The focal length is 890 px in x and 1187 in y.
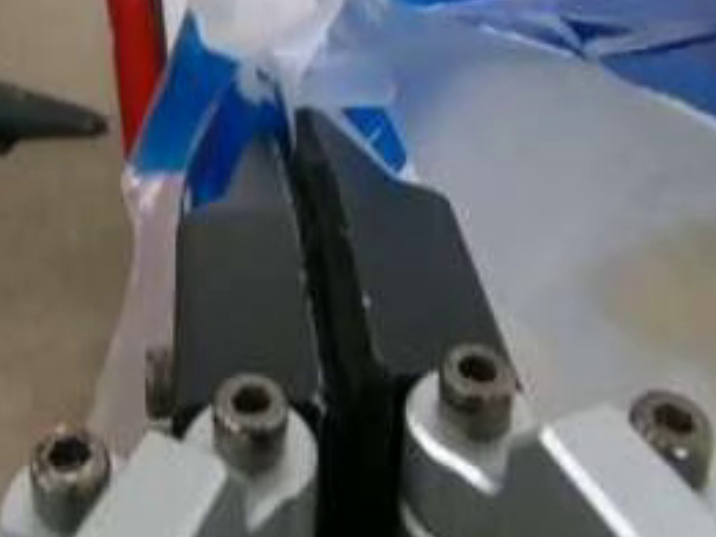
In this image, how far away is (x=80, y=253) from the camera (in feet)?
4.92

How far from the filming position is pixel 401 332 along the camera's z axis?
0.10 m

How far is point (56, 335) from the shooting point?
50.11 inches

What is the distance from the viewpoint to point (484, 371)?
0.10 m

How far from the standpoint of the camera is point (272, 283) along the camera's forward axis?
0.11 metres

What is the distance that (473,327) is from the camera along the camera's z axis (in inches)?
4.05

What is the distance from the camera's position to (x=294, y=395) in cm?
9.3

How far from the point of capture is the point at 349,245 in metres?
0.11

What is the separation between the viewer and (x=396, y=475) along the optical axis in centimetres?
9.7
